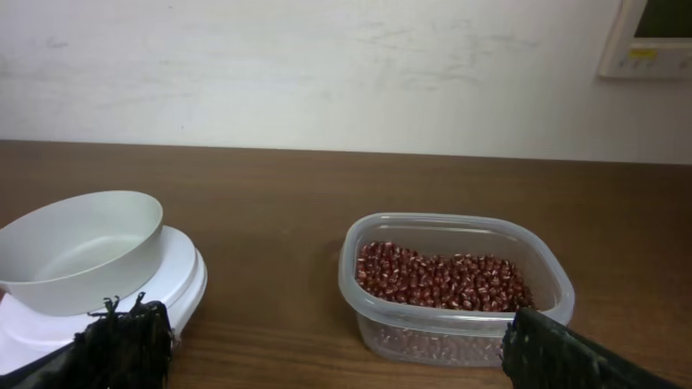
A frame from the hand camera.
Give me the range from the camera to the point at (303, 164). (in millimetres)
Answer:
about 579 mm
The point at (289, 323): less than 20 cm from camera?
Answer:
no
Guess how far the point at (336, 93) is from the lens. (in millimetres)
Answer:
about 584 mm
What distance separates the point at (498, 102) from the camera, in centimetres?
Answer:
about 56.7 cm
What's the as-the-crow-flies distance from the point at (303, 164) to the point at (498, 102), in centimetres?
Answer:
about 33.4 cm
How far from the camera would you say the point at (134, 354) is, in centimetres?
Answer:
about 7.9 cm
